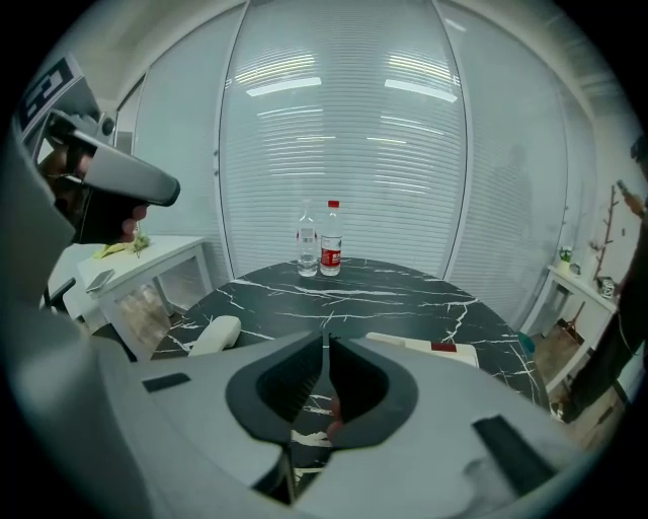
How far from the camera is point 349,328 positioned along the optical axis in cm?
27.6

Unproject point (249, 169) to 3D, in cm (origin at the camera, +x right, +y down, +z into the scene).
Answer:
(-33.2, -38.3, 58.3)

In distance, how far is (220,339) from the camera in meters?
0.188

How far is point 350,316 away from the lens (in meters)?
0.307

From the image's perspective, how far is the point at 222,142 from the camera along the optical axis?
0.528 metres

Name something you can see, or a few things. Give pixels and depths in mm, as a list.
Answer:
- white handset (214, 334): 194 mm

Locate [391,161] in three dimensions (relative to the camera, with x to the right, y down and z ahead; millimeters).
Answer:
(253, -357, 496)

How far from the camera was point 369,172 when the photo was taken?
52.7 centimetres

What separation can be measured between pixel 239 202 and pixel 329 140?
482 millimetres

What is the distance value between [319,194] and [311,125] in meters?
0.282

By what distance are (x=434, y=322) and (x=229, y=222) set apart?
34.78 inches

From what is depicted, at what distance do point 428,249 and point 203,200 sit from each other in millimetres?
1124

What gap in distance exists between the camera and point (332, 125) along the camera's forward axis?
0.477 metres

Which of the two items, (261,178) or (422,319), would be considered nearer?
(422,319)

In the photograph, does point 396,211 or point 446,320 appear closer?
point 446,320

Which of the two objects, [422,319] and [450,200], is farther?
[450,200]

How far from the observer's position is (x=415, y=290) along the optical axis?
403 mm

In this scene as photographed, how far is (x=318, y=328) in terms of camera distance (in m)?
0.275
